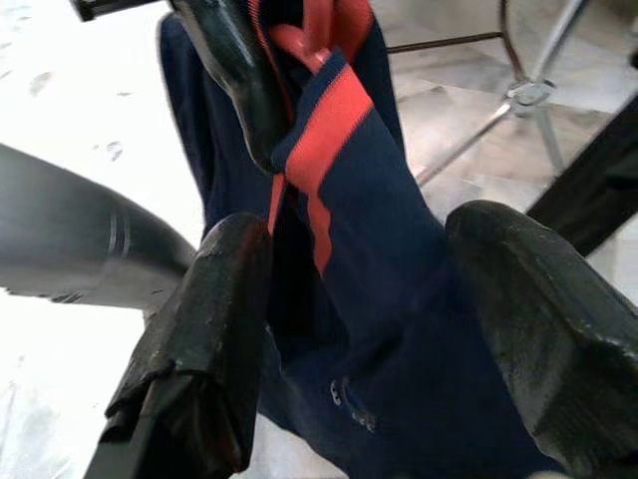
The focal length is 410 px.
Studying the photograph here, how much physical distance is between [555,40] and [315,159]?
2.351 feet

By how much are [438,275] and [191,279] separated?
0.197 feet

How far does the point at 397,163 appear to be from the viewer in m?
0.102

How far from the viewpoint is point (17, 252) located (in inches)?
9.61

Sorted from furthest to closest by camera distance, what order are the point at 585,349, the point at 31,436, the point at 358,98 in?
the point at 31,436 → the point at 358,98 → the point at 585,349

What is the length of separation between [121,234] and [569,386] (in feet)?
1.014

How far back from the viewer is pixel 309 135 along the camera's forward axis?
10.2 centimetres

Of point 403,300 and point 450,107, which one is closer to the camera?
point 403,300

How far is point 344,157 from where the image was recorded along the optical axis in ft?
0.332

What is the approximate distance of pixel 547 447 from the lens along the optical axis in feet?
0.220

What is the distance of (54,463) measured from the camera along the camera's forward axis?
74.6 cm

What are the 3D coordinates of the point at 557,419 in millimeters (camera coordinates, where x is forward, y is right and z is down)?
(64, 38, 30)

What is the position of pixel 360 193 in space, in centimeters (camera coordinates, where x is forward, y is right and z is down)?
(10.3, 1.0, -1.0)

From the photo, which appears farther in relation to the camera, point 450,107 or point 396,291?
point 450,107

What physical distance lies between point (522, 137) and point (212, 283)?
3.205 ft

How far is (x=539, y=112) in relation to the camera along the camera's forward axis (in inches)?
29.87

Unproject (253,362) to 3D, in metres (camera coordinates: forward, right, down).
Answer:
(0.072, -0.012, 0.023)

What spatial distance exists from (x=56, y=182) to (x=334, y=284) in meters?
0.233

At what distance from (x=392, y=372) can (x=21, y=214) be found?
0.789 ft

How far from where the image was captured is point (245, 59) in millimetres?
116

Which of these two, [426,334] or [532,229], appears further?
[426,334]

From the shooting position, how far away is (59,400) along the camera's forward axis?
0.802 metres

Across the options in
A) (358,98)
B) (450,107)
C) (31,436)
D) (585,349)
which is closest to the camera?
(585,349)
